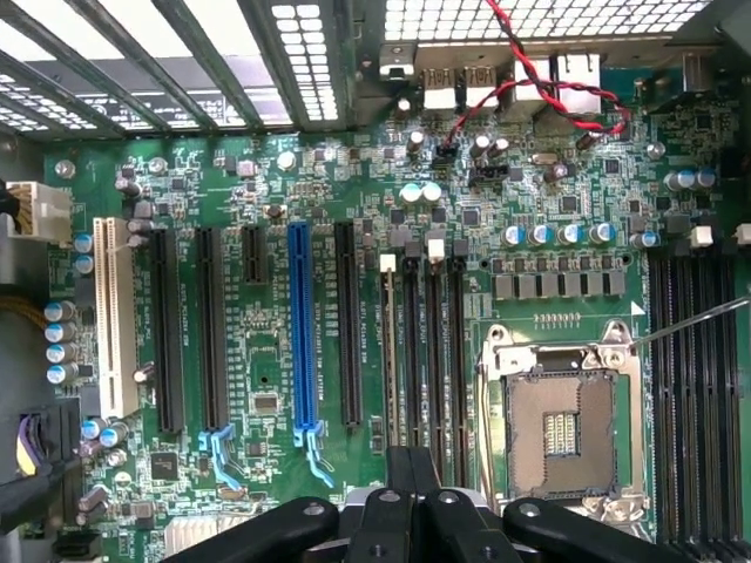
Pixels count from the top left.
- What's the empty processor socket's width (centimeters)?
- 4.9 centimeters
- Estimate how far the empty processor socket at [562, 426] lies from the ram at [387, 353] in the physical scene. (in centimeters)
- 8.9 centimeters
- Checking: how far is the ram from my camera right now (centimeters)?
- 21.2 centimeters
